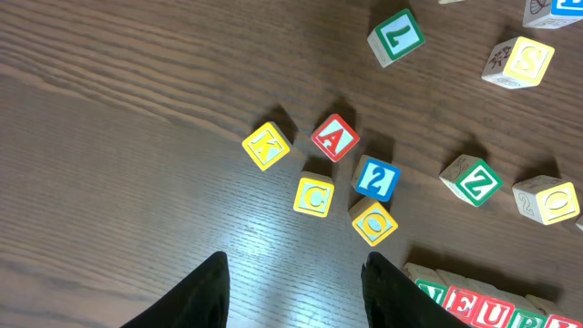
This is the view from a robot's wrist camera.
Q: Tell me whether the jaws would still fall short of the yellow block near column 531, row 55 once pushed 0.33 m along their axis.
A: No.
Q: Which way is the yellow cube near column 266, row 145, left or right of the gripper jaws? Use a full sentence.
A: In the photo, the yellow cube near column 266, row 145 is found to the left of the gripper.
Q: Work out how far left or right the yellow block near column 531, row 55 is from the claw. Use a full sentence.
A: The lateral shift required before the jaws line up with the yellow block near column 531, row 55 is 0.183 m to the right.
Q: What vertical jog, in the gripper's own frame, puts the fingertips in line with the yellow block near column 531, row 55? Use a full sentence.
A: According to the wrist camera, the yellow block near column 531, row 55 sits relative to the claw's center line at 0.049 m up.
Q: In gripper-forward terms, how far away is the yellow cube near column 266, row 145 from the tips? Use a full sentence.
A: Along the gripper's pointing direction, the yellow cube near column 266, row 145 lies ahead of the fingertips by 0.156 m.
